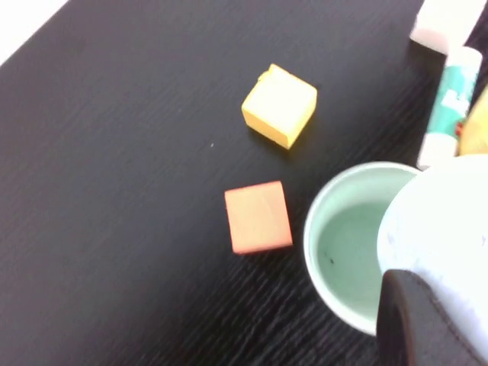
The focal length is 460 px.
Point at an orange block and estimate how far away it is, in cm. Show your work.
Location: (258, 217)
Opposite edges: (252, 185), (263, 250)
Size in pixels = √((263 - 252)² + (250 - 185)²) = 66 px
Actual size ≈ 4.2 cm
Depth = focal length · actual size / size in pixels = 460 · 4.2 / 66 = 29.3 cm
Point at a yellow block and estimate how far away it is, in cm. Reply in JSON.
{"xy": [280, 104], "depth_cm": 31.1}
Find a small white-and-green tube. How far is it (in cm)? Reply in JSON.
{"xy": [449, 103], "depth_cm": 30.3}
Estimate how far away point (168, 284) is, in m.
0.337
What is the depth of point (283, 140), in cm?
32.6
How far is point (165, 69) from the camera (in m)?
0.386
